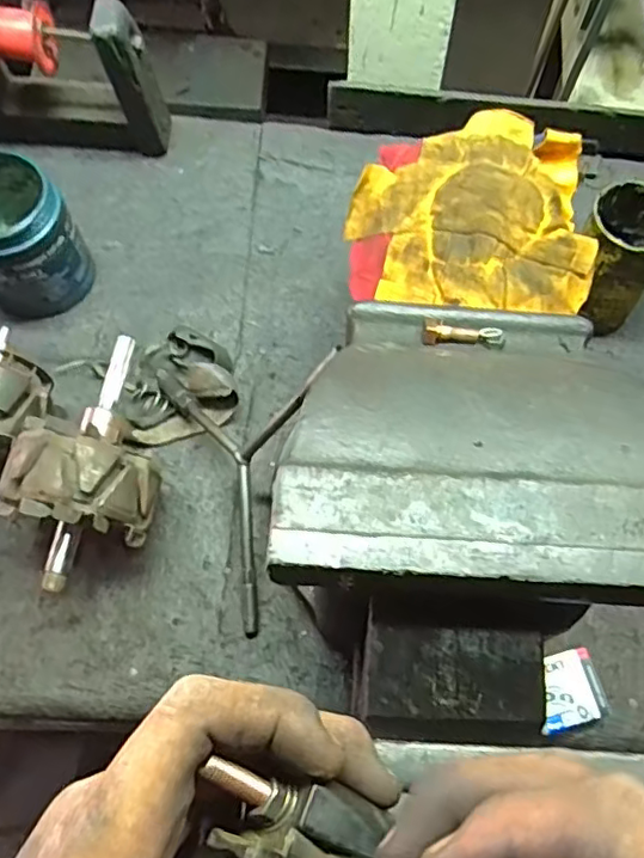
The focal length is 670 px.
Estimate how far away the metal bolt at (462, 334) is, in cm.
39.6
